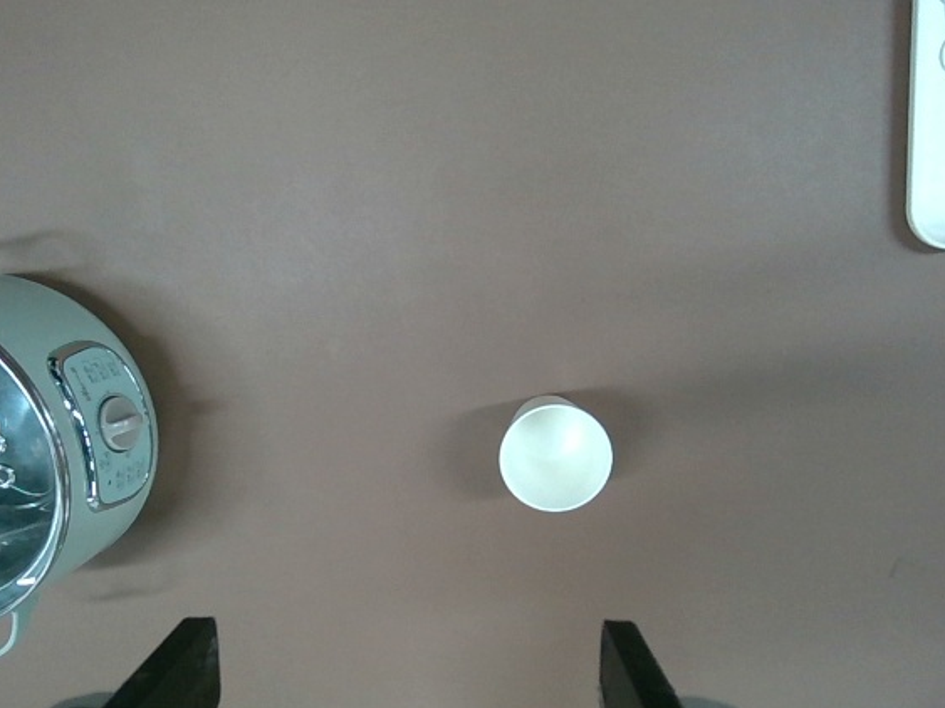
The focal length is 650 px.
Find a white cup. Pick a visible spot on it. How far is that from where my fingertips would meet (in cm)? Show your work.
Where the fingertips would meet: pixel (409, 655), depth ≈ 16.4 cm
White cup: pixel (554, 445), depth ≈ 47.5 cm
Ahead = object depth - fingertip depth = 47.5 - 16.4 = 31.1 cm
Right of the fingertips ≈ 8.6 cm
Down from the fingertips ≈ -3.6 cm
Total distance = √(ahead² + right² + down²) = √(31.1² + 8.6² + (-3.6)²) = 32.5 cm
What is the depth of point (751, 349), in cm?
50.3
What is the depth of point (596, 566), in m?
0.554
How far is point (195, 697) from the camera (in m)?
0.139
